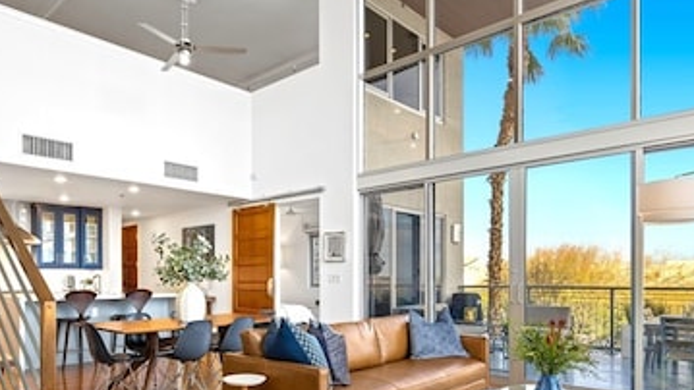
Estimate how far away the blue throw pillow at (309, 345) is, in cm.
328.3
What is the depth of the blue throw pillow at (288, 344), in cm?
333.9
